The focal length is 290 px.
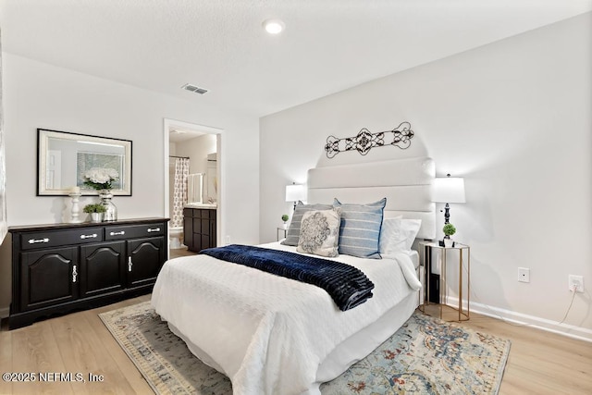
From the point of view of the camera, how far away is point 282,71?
3.26m

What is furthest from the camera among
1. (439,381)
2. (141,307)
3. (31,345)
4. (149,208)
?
(149,208)

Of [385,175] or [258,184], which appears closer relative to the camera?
[385,175]

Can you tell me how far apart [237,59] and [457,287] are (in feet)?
10.5

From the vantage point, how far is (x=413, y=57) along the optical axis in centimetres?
296

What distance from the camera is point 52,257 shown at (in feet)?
8.99

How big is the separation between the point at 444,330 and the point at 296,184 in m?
2.69

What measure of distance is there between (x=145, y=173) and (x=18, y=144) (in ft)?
3.95

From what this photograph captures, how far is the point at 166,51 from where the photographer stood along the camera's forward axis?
2.80 m

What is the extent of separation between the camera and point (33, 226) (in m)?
2.82

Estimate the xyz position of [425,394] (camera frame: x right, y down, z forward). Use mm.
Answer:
(746, 1139, 1699)

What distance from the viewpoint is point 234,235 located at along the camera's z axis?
15.4ft

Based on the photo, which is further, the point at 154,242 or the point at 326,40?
the point at 154,242

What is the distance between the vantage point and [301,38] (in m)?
2.59

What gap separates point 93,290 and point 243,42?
283cm

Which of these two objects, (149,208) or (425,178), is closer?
(425,178)

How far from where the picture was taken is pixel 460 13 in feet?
7.47

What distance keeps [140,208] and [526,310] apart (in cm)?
423

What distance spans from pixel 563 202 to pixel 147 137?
4377mm

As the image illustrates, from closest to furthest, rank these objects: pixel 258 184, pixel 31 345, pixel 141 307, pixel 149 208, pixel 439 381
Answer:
pixel 439 381
pixel 31 345
pixel 141 307
pixel 149 208
pixel 258 184

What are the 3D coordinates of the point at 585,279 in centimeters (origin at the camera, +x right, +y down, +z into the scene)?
(228, 65, 231)

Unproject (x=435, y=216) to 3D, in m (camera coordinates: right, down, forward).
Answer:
(1.43, 0.19, 3.02)

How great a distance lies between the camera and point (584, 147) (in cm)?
230
